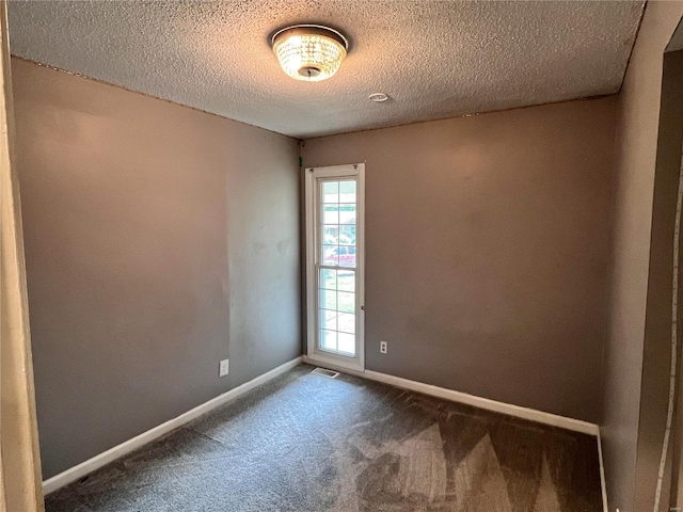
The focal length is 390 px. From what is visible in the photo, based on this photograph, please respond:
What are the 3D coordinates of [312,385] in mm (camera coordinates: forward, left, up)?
(3549, 268, -1185)

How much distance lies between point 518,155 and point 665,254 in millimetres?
1878

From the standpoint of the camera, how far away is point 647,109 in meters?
1.40

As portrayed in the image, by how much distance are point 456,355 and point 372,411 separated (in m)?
0.83

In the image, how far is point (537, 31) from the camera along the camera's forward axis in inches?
67.1

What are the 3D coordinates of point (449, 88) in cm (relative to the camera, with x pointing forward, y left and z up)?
(243, -68, 105)

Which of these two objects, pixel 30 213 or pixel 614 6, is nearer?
pixel 614 6

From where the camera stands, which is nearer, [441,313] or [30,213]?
[30,213]

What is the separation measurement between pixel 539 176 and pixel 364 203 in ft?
4.75

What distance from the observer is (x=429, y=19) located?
5.26ft

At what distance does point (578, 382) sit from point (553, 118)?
187 centimetres

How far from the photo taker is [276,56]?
1.82 meters

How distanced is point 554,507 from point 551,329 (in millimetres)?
1181

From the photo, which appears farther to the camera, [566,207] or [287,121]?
[287,121]

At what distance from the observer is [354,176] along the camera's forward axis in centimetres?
365

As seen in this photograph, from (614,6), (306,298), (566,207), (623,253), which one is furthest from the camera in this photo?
(306,298)

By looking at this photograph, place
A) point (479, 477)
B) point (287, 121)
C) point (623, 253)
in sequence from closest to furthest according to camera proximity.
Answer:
point (623, 253) < point (479, 477) < point (287, 121)

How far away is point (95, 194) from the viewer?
7.63ft

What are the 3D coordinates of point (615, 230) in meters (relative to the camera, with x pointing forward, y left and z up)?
(2.26, -1.59, 0.15)

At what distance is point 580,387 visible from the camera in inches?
109

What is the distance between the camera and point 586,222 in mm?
2658

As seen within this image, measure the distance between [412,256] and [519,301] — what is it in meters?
0.92

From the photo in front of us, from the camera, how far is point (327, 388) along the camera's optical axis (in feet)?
11.4
